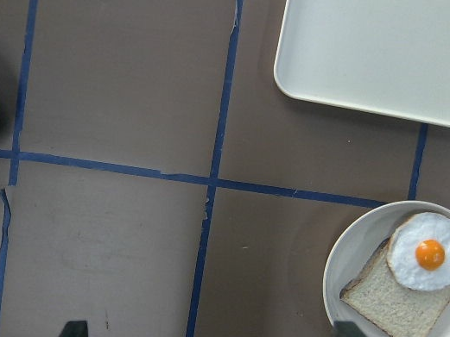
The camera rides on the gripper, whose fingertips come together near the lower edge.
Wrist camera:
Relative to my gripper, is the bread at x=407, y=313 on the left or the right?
Right.
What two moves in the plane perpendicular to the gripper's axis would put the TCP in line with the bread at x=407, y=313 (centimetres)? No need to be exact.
Right 26 centimetres; down 13 centimetres.
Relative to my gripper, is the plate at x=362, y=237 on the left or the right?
Right.
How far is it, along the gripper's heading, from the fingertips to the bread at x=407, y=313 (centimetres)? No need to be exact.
30 centimetres.
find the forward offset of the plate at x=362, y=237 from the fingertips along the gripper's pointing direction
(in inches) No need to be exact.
12 inches.
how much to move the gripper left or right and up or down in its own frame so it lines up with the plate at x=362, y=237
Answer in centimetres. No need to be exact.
Right 21 centimetres; down 4 centimetres.
